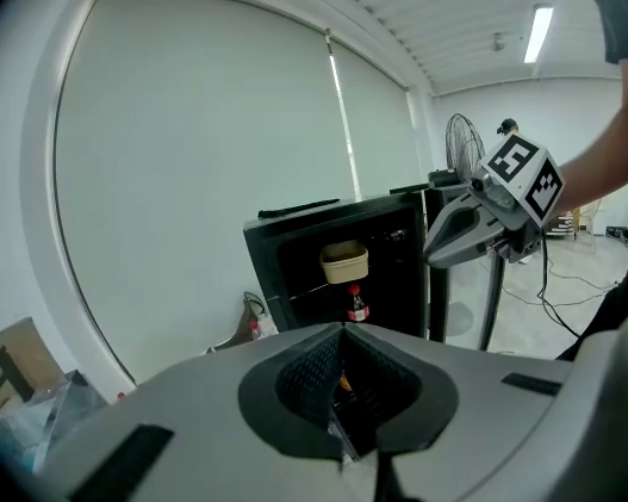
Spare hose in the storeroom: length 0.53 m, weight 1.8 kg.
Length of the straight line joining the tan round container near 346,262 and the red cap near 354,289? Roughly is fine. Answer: 12 cm
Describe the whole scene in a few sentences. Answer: A wide-angle view looks past gripper jaws toward an open black cabinet-like appliance holding a tan container and a small bottle. On the right, an arm reaches in with another gripper that carries a white block with black-and-white square markers. Behind are large pale blinds, a fan, a person in a dark cap and a bright ceiling light.
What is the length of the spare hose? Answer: 0.53 m
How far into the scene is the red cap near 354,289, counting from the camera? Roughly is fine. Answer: 47 cm
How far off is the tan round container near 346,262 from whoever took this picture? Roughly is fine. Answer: 38 cm
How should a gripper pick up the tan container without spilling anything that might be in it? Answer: Grip it gently and keep it level.
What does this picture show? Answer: It shows a gripper's view of an open black compartment with a container and a bottle inside, while a second gripper is held nearby on the right.
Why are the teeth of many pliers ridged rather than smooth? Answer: The ridges increase grip so that the held object is less likely to slip.
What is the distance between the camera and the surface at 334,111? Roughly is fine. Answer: 120 cm
